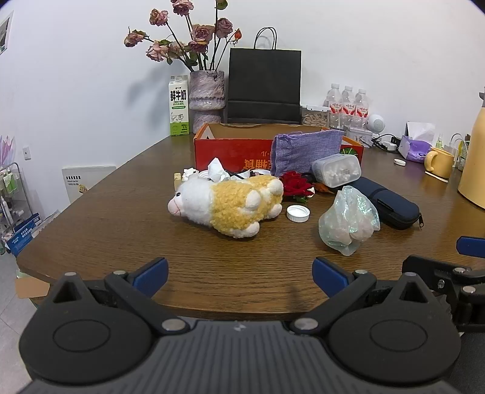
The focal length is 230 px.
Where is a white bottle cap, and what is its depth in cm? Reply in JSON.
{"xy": [299, 214], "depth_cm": 28.6}
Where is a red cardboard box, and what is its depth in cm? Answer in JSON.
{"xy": [241, 147], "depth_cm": 38.5}
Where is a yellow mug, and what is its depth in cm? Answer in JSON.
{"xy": [433, 166], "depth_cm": 50.9}
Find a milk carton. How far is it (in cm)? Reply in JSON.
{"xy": [177, 85], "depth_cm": 73.2}
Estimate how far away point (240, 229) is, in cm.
23.1
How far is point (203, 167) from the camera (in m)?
0.400
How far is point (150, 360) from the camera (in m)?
0.042
